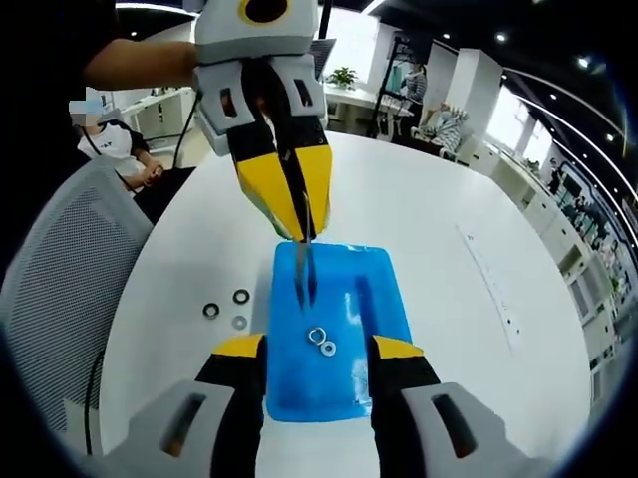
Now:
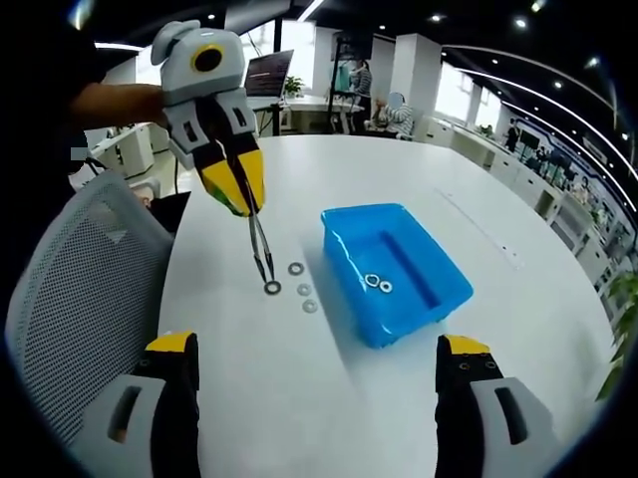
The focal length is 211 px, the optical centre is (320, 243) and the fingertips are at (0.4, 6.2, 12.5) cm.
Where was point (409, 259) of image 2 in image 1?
[375, 320]
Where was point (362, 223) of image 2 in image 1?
[338, 263]
